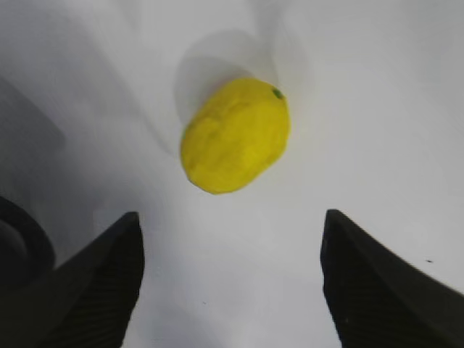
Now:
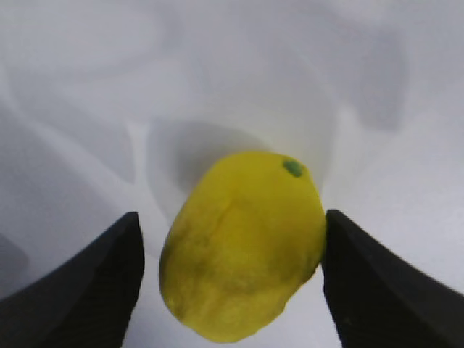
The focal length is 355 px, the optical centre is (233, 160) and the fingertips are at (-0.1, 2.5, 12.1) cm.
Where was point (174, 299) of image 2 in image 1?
[190, 155]
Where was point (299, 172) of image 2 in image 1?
[281, 96]
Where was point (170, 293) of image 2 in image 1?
[188, 150]
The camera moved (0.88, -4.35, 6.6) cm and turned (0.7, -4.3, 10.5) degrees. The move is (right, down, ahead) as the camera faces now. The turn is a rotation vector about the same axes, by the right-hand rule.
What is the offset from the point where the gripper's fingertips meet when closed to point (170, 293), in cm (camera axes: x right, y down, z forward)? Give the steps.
Match in image 1: (188, 150)
Lens distortion: small
With the camera's turn undone = (188, 150) rotated by (-0.7, 4.3, -10.5) degrees = (214, 160)
Disparity in y = 160 - 293 = -133 px
Pixels from centre = 160 - 160 = 0 px
Depth = (focal length × move down - pixels from centre × move ahead) / disparity = (355 × (-4.35) - 0 × 6.6) / (-133) = (-1544.25 - 0) / (-133) = -1544.25 / (-133) = 11.6 cm
Right of the camera = (x - centre x) × depth / focal length = (170 - 233) × 11.6 / 355 = -2.1 cm
Down from the camera = (y - centre y) × depth / focal length = (293 - 160) × 11.6 / 355 = 4.3 cm
From the fingertips = (right, down, depth) - fingertips = (-2.1, 4.3, 11.6) - (-0.1, 2.5, 12.1) = (-2.0, 1.8, -0.5) cm
Would the fingertips close on that exact spot? maybe
